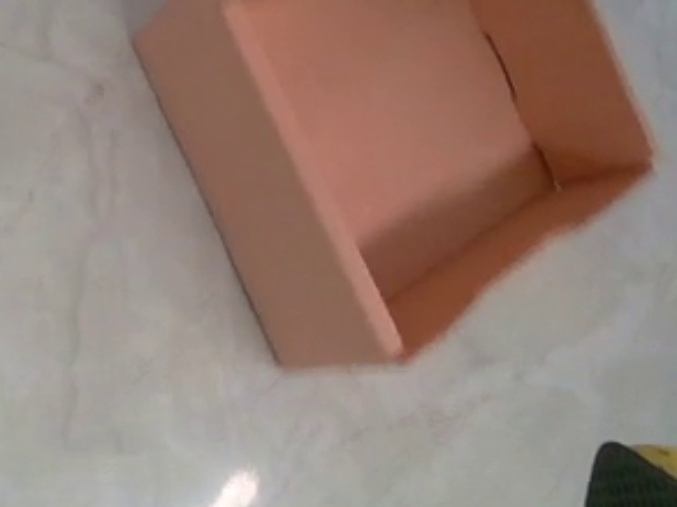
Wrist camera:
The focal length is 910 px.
Comparing how far point x=483, y=5 and point x=54, y=288 are from the camera, the farther is point x=483, y=5.
Point x=427, y=357 and point x=214, y=339 sit about 78mm from each other.
Measured point to point, point x=490, y=496 and point x=483, y=5 are 167mm apart.
Measured from the camera, point x=427, y=357 is 290mm away.
Looking through the camera, point x=214, y=339 is about 239mm away.
